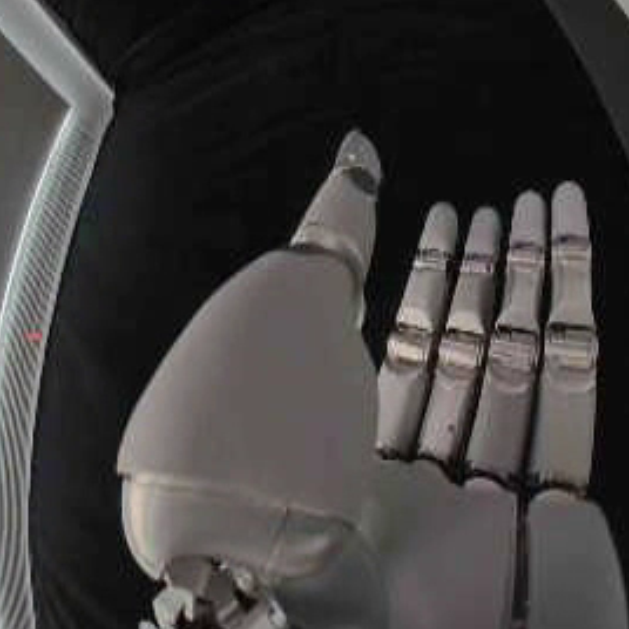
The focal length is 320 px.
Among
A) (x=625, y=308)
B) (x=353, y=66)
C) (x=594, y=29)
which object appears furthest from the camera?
(x=353, y=66)

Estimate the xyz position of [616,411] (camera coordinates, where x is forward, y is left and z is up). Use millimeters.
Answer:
(348, -459, -137)

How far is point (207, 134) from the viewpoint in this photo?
37.46 inches

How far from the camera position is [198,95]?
3.419 feet

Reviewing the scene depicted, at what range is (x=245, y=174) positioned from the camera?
832 millimetres

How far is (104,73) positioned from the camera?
1.37 meters

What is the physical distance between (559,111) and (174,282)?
1034 mm

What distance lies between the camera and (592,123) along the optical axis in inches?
18.39

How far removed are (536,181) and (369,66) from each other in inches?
19.67

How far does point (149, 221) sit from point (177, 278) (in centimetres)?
26.2

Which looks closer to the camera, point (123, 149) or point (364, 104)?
point (364, 104)

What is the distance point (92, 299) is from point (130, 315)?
0.901ft

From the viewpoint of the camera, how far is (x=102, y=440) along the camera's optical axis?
860 millimetres

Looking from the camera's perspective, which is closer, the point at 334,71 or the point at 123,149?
the point at 334,71

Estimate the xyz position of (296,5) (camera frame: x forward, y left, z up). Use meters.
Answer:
(0.937, 0.086, 0.888)

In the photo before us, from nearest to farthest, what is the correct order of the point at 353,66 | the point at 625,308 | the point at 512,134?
the point at 625,308
the point at 512,134
the point at 353,66

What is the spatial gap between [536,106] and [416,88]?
0.954 feet

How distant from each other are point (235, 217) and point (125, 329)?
0.47 m

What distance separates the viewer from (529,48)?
0.56 metres

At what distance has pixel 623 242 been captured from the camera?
401 mm

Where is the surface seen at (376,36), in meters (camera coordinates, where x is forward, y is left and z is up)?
(0.754, -0.166, 0.633)

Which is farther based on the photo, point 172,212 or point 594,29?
point 172,212

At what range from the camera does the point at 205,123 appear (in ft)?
3.19
